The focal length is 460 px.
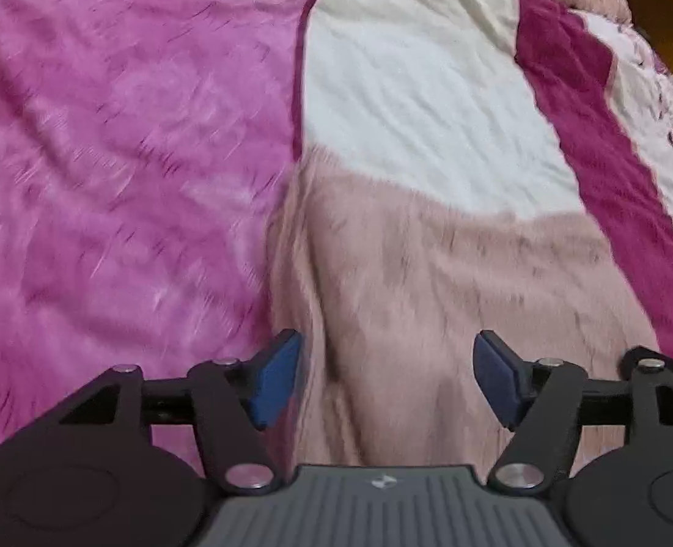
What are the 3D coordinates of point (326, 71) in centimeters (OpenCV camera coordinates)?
(-1.0, -16.0, 34.1)

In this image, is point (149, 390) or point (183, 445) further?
point (183, 445)

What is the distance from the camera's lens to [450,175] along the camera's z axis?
0.326 meters

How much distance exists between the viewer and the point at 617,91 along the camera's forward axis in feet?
1.864

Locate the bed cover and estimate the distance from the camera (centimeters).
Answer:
[81, 125], 22.1 centimeters

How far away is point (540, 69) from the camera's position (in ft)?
1.748

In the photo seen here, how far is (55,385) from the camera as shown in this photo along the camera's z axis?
0.155 metres

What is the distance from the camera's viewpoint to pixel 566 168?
0.412 metres

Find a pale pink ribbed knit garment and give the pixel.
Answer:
(436,278)

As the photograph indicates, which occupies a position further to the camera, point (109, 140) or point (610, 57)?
point (610, 57)

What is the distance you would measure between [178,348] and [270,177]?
119 mm

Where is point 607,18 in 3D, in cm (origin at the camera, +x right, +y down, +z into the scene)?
(63.7, -60.4, 82.4)

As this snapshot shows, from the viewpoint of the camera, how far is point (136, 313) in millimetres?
187

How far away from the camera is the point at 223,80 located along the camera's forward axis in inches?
11.37

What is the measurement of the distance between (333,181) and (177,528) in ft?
0.595

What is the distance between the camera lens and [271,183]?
260 millimetres

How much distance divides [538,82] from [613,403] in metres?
0.562

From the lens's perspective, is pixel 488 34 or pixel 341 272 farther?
pixel 488 34

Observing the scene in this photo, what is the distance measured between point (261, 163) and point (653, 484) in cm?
25.4
